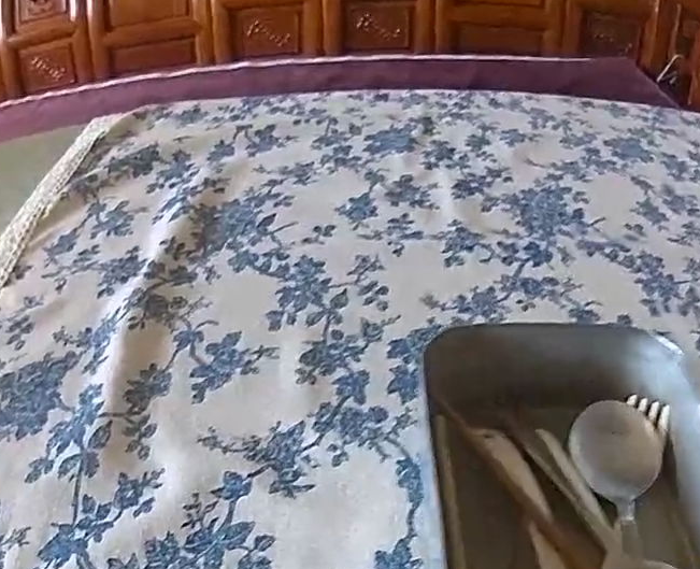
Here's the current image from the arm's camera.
Of pixel <562, 545> and pixel <517, 99>, the camera is farther from pixel <517, 99>.
The image puts pixel <508, 203> at a depth of 502 mm.
From where the picture was taken, pixel <432, 61> is about 1237 mm away.
From where the picture was taken, pixel <84, 75> is about 1320 mm away.
The distance from the camera to pixel <220, 5> is 1275 mm.
Seen from the camera, pixel <80, 219> lies at a depth of 514 mm.
